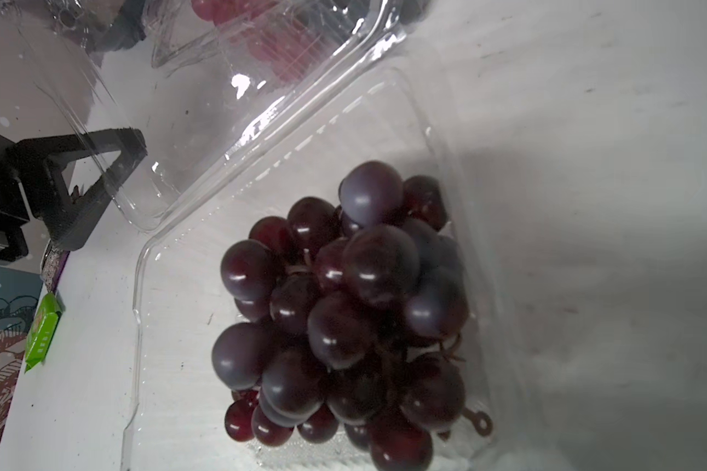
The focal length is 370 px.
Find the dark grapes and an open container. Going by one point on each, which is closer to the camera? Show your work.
Dark grapes: pixel (341, 322), depth ≈ 10.3 cm
Open container: pixel (145, 320), depth ≈ 30.4 cm
Comparison: 10.3 < 30.4
Closer to the camera: dark grapes
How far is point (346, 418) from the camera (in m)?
0.113
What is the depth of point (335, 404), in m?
0.114
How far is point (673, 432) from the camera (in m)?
0.099
